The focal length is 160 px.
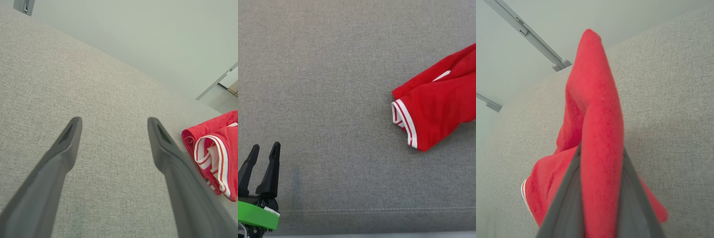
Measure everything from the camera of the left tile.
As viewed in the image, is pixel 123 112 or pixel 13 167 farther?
pixel 123 112

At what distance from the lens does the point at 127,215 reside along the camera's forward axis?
185 mm

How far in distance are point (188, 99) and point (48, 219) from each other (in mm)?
530

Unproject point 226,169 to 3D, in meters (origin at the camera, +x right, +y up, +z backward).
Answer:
(0.165, -0.077, -0.258)

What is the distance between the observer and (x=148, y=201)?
207mm

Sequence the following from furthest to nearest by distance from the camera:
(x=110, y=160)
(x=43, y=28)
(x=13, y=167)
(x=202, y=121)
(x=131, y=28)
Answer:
(x=131, y=28)
(x=202, y=121)
(x=43, y=28)
(x=110, y=160)
(x=13, y=167)

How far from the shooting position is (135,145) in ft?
0.796

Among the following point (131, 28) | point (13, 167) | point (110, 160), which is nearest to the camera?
point (13, 167)

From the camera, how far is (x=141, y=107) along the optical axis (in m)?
0.312

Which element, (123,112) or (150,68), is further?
(150,68)

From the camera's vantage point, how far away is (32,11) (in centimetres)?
57.9

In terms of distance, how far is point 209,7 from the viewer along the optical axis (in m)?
0.624

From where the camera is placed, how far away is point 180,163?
2.97 inches

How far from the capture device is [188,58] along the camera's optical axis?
777 mm

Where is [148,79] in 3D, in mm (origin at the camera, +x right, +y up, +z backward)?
(82, 106, -448)

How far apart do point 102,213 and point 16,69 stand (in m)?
0.208

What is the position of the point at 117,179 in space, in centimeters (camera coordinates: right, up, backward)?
(-0.2, -7.3, -19.8)

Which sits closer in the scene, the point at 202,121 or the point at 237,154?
the point at 237,154

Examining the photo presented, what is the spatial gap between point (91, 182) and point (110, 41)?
649mm

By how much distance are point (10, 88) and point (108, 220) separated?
187mm

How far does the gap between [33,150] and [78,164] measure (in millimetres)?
51

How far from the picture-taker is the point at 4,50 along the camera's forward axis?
0.220m

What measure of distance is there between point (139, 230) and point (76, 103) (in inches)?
6.89
